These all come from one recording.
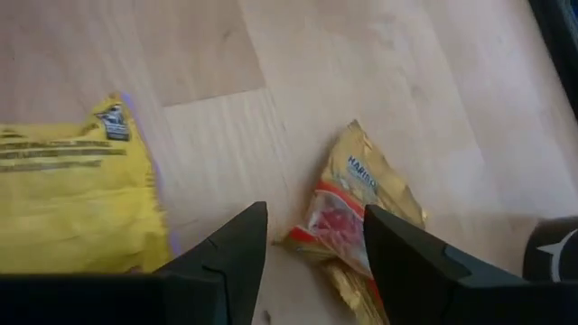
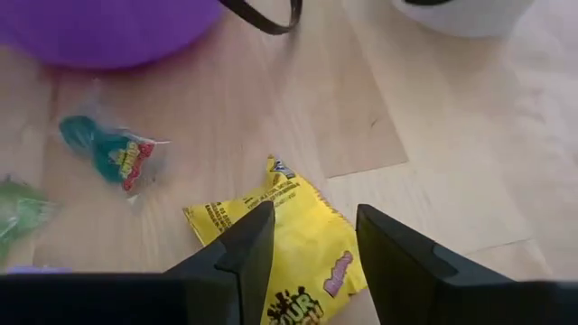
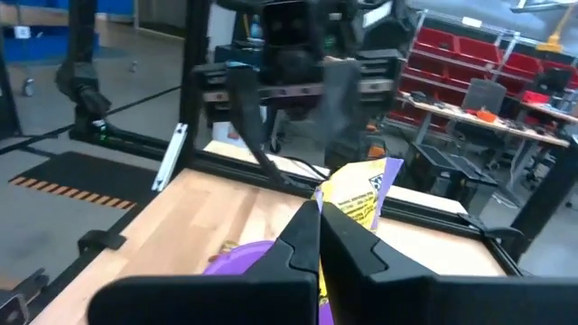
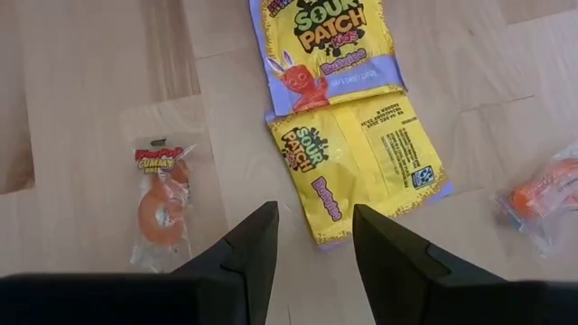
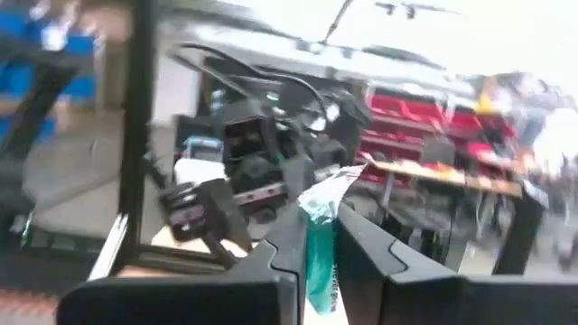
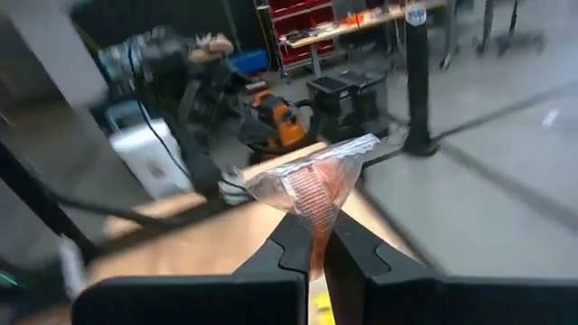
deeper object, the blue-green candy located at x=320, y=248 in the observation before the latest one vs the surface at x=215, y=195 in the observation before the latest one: surface at x=215, y=195 in the observation before the latest one
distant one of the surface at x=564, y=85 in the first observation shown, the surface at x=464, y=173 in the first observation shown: surface at x=564, y=85 in the first observation shown
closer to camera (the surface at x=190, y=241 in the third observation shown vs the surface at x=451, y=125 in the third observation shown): surface at x=190, y=241 in the third observation shown
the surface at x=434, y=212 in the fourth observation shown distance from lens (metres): 0.16
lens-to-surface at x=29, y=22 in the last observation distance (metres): 3.65
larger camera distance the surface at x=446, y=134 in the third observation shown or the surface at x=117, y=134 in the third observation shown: surface at x=446, y=134 in the third observation shown
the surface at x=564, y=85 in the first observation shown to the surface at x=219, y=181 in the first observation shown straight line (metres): 0.34
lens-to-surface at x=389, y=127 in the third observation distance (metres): 3.80
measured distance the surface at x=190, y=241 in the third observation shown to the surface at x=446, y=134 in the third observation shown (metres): 3.62
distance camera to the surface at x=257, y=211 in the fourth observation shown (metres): 0.09
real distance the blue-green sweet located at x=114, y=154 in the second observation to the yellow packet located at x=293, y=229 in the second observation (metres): 0.09
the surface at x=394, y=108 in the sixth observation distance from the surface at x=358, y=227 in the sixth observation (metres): 3.12
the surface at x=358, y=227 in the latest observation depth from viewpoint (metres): 0.08
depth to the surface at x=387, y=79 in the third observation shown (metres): 0.25
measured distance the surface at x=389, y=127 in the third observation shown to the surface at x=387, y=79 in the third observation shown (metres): 3.77
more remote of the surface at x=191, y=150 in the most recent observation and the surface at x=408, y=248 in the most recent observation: surface at x=191, y=150 in the most recent observation
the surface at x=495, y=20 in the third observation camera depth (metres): 3.76
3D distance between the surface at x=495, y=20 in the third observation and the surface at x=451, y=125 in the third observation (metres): 1.65
